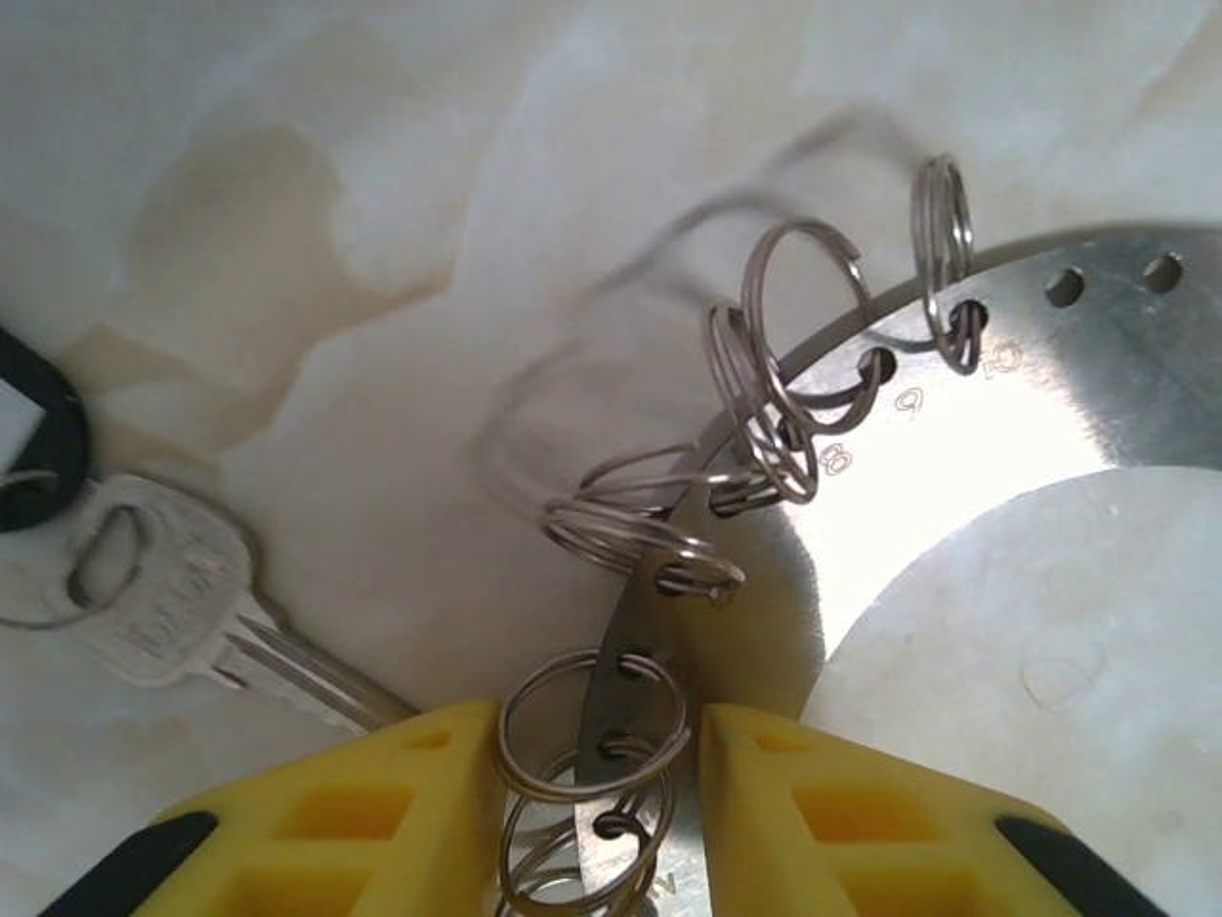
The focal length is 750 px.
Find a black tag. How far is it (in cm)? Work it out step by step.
Pixel: (44, 425)
Opposite edges: (44, 360), (44, 520)
Apparent size = 520 - 360 = 160 px
Physical size ≈ 1.9 cm
Depth = focal length × physical size / apparent size = 750 × 1.9 / 160 = 8.9 cm
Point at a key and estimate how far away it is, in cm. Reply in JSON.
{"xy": [180, 616], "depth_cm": 9.0}
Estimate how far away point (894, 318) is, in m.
0.086
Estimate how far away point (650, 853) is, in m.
0.096
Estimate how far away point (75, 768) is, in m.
0.095
